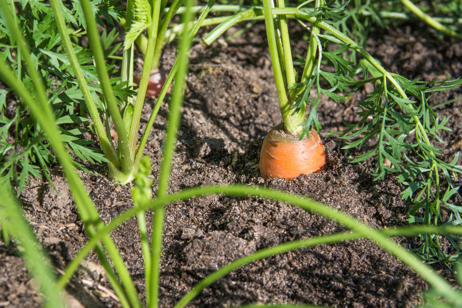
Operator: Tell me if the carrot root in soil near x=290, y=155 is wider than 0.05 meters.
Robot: no
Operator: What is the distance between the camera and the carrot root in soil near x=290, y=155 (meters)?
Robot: 0.244 meters, roughly.
